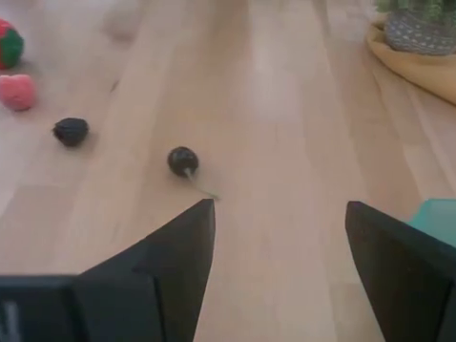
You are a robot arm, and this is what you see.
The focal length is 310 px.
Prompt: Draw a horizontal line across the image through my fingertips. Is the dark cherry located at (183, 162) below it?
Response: no

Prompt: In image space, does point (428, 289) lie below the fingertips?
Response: yes

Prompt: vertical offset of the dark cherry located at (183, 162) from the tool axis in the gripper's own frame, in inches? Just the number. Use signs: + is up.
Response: -1.0

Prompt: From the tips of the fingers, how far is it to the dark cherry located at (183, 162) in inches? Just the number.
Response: 6.0

